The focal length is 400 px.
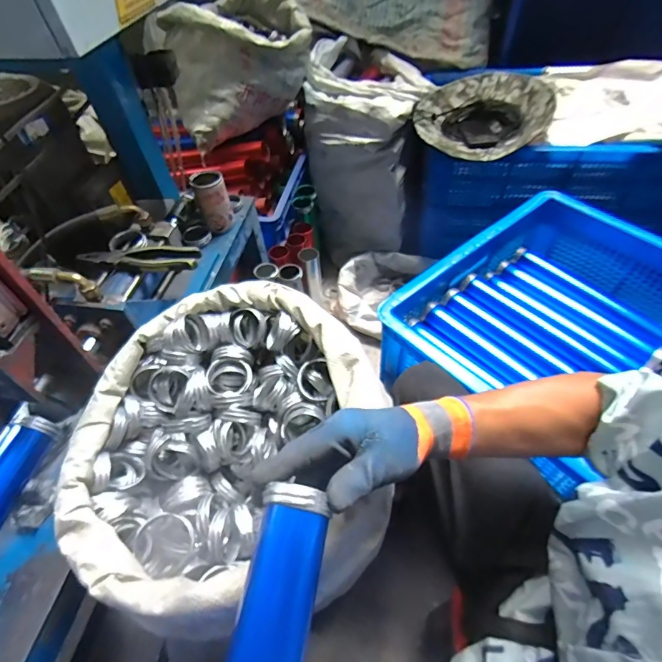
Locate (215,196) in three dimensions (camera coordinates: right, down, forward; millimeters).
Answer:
(-228, -265, 789)

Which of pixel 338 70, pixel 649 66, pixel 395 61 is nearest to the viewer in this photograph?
pixel 649 66

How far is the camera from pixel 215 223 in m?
0.81

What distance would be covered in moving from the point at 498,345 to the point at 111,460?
2.090 ft

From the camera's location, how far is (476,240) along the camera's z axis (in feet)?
2.59

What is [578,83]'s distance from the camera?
3.286 ft

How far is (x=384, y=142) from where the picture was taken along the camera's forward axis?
110.8 cm

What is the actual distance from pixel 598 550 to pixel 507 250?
0.72 meters

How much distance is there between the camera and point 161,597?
351 millimetres

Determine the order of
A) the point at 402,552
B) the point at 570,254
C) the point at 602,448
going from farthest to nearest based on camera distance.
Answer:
the point at 570,254 > the point at 402,552 > the point at 602,448

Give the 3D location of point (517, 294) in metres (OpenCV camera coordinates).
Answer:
(0.401, -0.078, 0.858)

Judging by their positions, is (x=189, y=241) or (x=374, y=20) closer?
(x=189, y=241)

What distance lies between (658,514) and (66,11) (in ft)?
2.40

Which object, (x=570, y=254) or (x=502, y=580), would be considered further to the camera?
(x=570, y=254)

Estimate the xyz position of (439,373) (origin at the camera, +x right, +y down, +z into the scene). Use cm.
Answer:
(16.4, 6.5, 60.6)

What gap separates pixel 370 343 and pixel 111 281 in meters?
0.79

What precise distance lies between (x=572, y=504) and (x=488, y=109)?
981 mm

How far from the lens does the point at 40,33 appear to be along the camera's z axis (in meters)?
0.46

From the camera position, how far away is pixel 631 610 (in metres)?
0.27

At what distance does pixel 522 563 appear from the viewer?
0.48 metres

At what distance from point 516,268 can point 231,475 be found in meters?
0.76

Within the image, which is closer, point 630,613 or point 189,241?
point 630,613

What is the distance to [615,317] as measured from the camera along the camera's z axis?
0.81m
